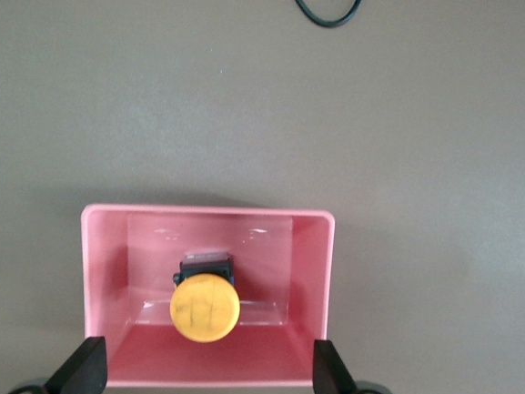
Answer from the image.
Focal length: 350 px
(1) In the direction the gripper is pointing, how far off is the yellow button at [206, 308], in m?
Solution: 0.030 meters.
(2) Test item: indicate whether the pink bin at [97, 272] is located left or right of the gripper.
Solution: Left.
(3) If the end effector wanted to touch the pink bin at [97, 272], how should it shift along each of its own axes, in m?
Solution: Left: 0.072 meters, then up: 0.022 meters, then forward: 0.051 meters.
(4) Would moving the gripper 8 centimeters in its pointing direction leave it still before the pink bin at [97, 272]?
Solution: No.
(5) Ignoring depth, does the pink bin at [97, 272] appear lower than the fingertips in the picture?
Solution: No.
